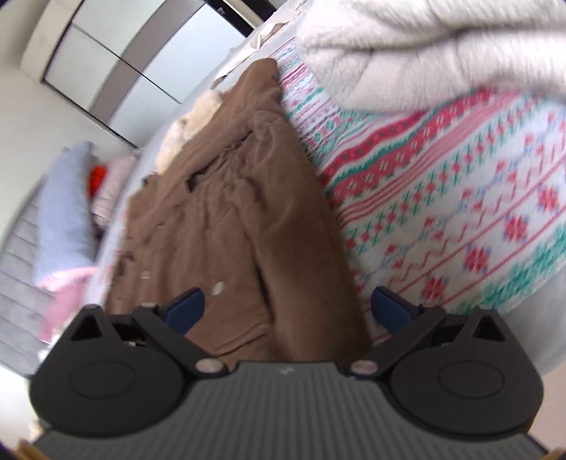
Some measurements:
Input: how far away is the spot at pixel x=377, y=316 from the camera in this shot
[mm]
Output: about 116 mm
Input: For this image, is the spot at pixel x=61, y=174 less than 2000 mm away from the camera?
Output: yes
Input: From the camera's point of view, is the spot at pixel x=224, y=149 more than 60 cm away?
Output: no
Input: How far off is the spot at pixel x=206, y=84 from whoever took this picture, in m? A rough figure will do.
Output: about 1.14 m
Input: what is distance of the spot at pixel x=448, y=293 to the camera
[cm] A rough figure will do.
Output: about 11 cm
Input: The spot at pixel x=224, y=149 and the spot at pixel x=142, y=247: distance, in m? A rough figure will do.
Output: about 0.25 m
